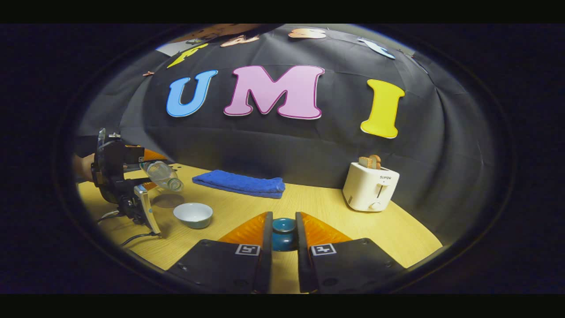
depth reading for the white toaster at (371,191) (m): 0.314
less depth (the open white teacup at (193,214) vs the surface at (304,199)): open white teacup at (193,214)
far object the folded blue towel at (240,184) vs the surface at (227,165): surface at (227,165)
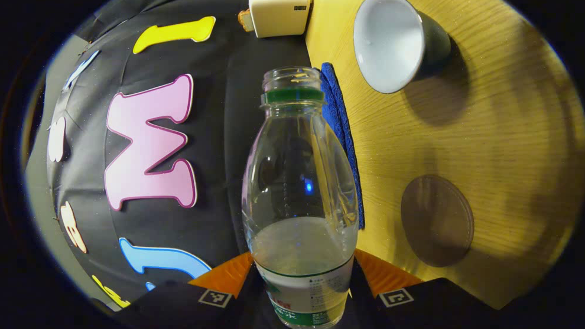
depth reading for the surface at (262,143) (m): 0.090
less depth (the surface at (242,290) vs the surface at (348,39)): surface at (242,290)
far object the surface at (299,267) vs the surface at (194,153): surface at (194,153)
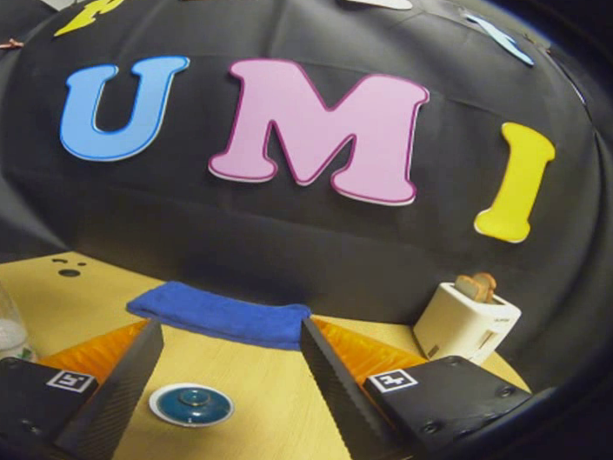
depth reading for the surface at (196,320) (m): 0.418
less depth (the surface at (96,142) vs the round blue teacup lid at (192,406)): round blue teacup lid at (192,406)
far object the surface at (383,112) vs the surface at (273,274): surface at (273,274)
